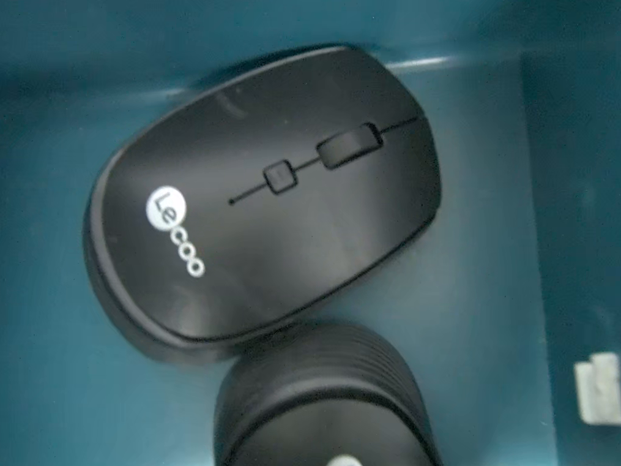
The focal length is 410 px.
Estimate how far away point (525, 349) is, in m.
0.137
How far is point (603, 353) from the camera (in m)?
0.104
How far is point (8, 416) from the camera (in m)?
0.131
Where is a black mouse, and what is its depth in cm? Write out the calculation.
Position in the image: (280, 182)
Edges: (98, 297), (417, 103)
Apparent span = √((417 - 98)² + (297 - 103)²) = 373 px
Actual span ≈ 9.6 cm
Depth = focal length × actual span / apparent span = 410 × 9.6 / 373 = 10.6 cm
